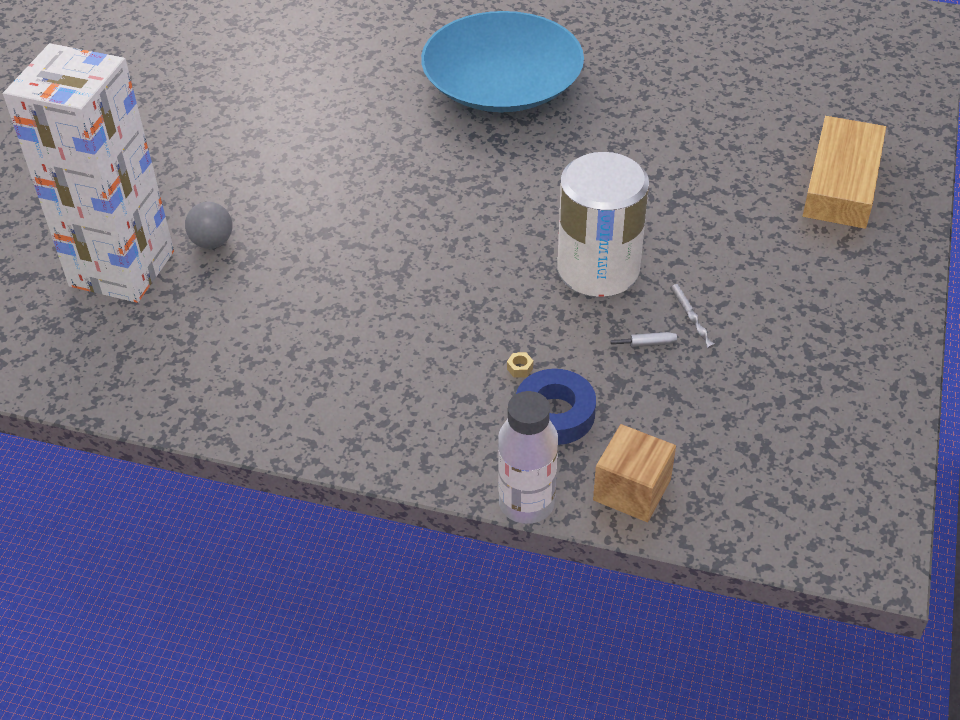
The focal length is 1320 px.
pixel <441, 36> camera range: 139.0 centimeters
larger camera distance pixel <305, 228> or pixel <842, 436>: pixel <305, 228>
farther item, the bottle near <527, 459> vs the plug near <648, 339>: the plug
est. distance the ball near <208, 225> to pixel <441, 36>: 36.2 centimeters
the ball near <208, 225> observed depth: 118.7 centimeters
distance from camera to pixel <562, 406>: 108.5 centimeters
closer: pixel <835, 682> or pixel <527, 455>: pixel <527, 455>
